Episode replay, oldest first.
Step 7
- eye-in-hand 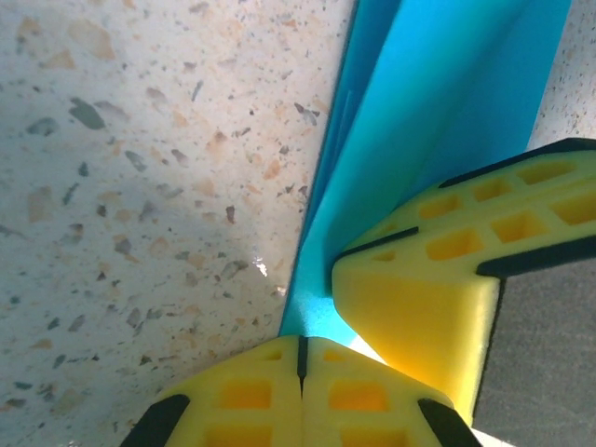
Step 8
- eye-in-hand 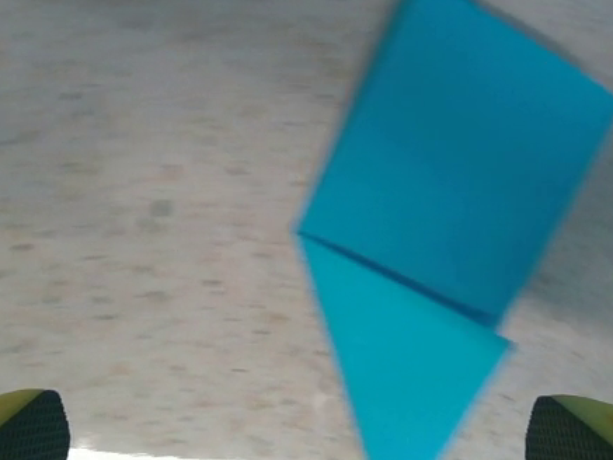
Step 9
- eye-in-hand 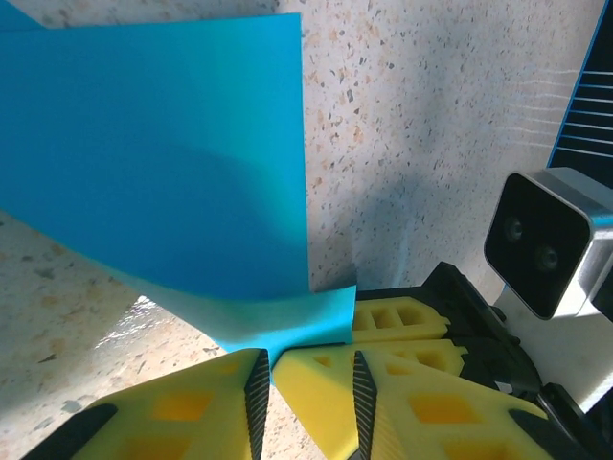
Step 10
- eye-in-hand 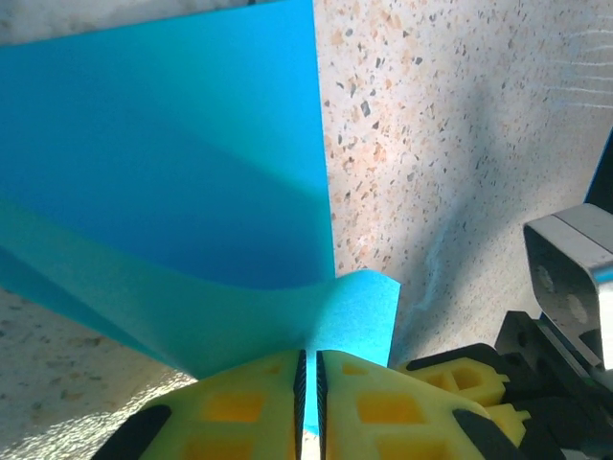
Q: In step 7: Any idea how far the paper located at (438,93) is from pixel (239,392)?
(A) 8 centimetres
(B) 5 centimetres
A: (A) 8 centimetres
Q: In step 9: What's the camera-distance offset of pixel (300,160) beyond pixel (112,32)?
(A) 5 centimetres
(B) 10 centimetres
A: (A) 5 centimetres
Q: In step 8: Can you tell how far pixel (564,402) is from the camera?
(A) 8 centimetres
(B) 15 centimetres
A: (A) 8 centimetres
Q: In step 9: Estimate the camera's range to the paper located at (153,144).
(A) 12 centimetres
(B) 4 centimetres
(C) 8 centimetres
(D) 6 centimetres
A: (C) 8 centimetres
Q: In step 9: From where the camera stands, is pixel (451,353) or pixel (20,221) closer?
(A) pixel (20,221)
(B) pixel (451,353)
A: (A) pixel (20,221)
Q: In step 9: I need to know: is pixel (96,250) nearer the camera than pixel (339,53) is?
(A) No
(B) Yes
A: (B) Yes
